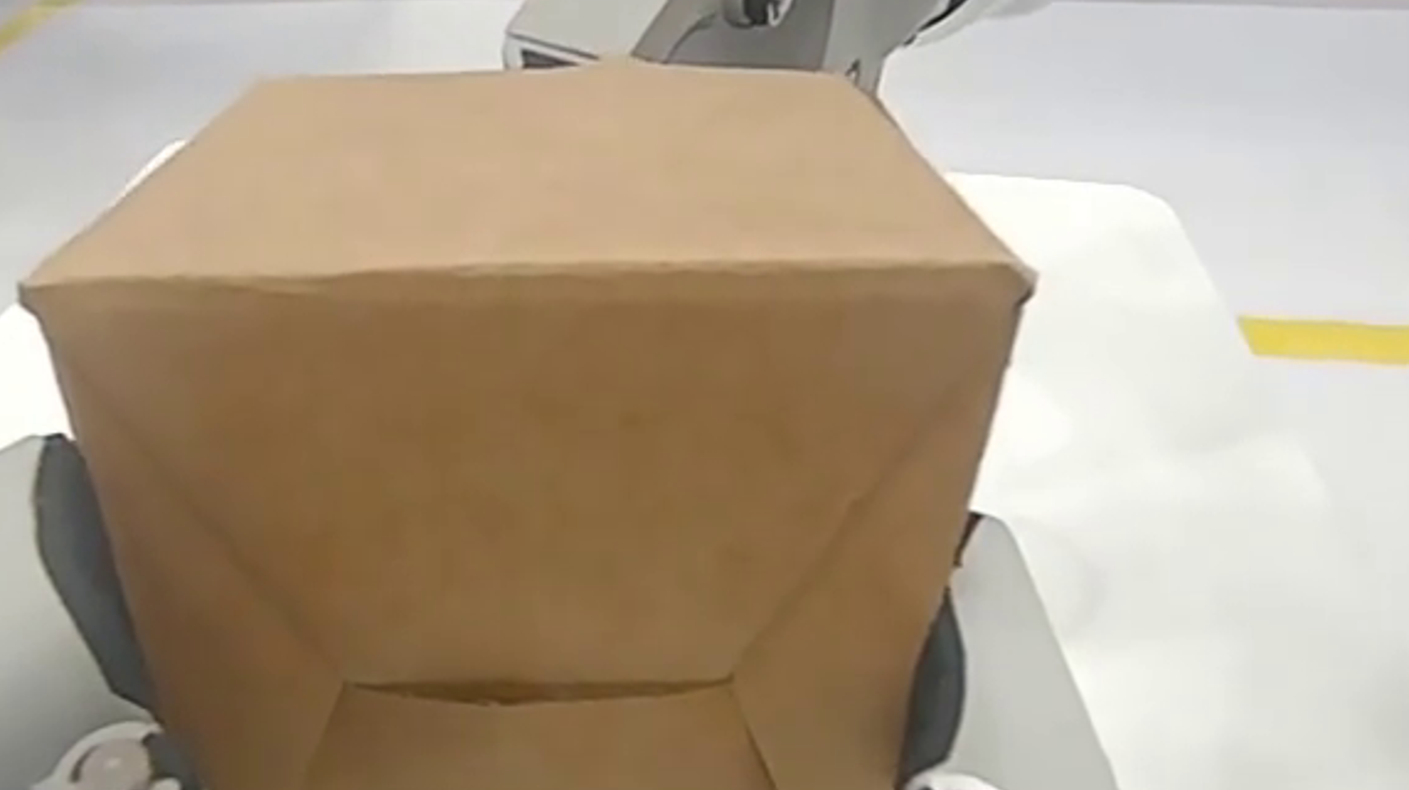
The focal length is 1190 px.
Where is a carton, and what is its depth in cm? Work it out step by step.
Position in the image: (520, 402)
Opposite edges: (107, 518), (961, 518)
Span in pixels = 961 − 107 = 854 px
True span ≈ 7.3 cm
Depth = focal length × true span / span in pixels = 1190 × 7.3 / 854 = 10.2 cm
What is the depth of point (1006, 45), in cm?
246.4
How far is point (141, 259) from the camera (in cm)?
9.2
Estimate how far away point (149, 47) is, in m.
2.710
